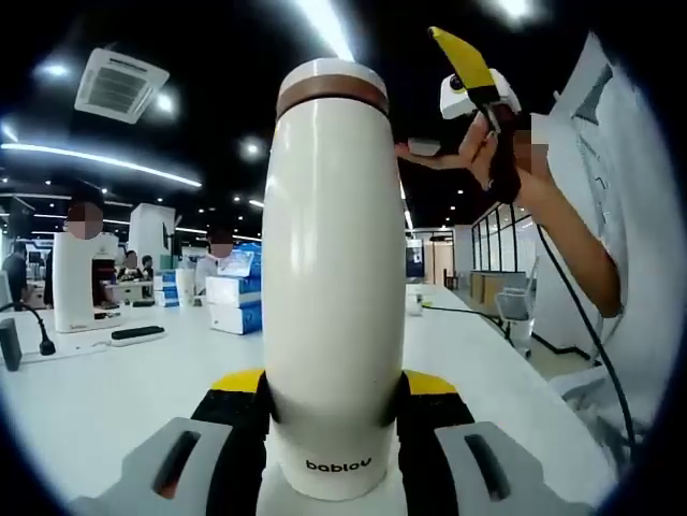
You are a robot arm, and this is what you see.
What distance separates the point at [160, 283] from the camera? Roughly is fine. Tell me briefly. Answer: The z-distance from the camera to the point at [160, 283] is 69 cm.
